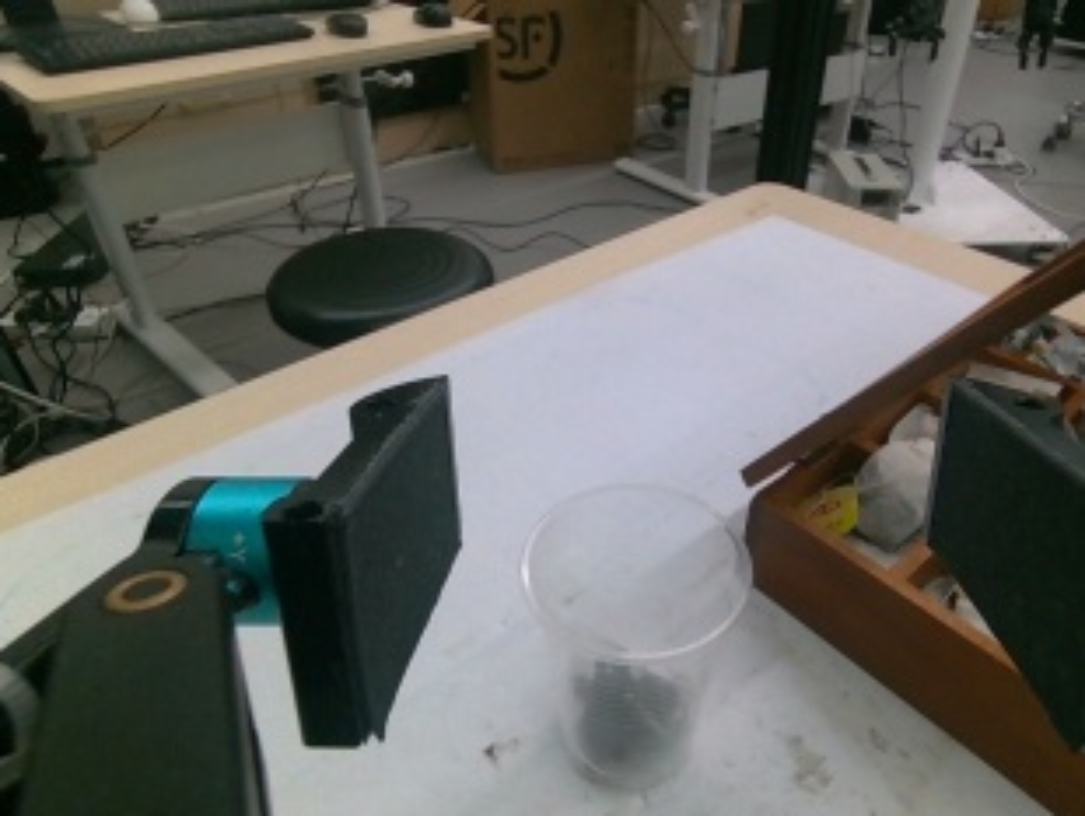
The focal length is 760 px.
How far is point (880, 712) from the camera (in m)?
0.30
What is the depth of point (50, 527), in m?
0.36
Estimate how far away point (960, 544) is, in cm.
10.5
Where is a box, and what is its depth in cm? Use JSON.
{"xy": [558, 61], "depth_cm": 243.8}
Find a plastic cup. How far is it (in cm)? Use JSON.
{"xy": [635, 555], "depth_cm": 26.6}
